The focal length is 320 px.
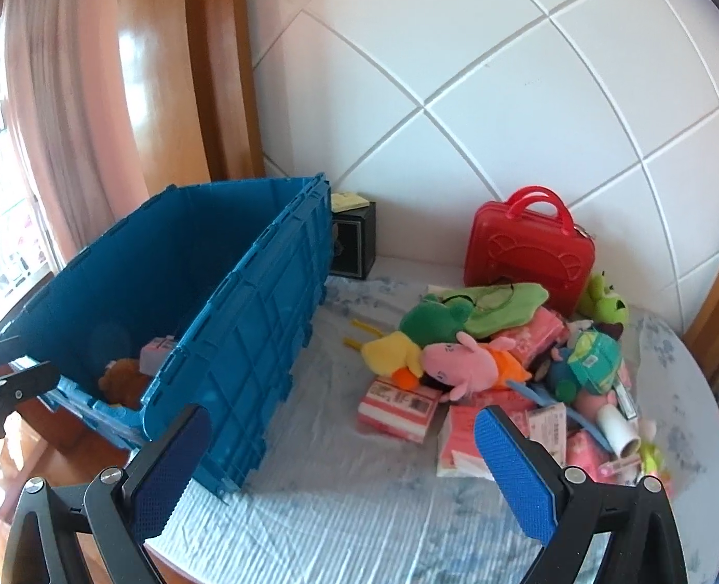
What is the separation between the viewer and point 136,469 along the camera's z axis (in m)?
0.058

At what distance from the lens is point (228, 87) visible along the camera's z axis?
0.634 meters

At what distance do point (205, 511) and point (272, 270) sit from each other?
39.2 centimetres

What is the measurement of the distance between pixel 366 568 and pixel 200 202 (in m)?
0.803

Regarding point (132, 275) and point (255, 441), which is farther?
point (132, 275)

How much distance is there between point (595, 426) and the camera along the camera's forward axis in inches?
15.09

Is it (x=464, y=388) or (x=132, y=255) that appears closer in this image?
(x=464, y=388)

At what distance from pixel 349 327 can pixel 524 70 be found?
0.734 m

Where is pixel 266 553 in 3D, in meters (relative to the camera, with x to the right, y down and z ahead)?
(-0.129, 0.371, 0.325)

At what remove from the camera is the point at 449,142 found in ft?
2.286

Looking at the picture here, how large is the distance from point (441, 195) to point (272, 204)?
16.66 inches

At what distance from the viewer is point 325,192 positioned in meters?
0.594

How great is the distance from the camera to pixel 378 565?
316 mm

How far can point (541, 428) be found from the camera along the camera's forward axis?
380 mm

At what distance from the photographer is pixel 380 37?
573 mm

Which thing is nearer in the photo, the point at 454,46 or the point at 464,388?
the point at 464,388

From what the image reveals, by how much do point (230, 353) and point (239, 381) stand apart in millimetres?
41

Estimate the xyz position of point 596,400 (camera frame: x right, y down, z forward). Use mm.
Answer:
(406, 176, 406)

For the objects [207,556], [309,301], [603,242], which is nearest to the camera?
[207,556]

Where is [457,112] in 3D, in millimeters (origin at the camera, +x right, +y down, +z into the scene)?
(235, -429, 645)

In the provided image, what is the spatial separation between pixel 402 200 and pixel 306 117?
344mm

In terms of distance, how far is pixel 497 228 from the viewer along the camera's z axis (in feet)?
2.043

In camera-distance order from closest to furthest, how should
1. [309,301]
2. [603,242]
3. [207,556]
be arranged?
1. [207,556]
2. [309,301]
3. [603,242]
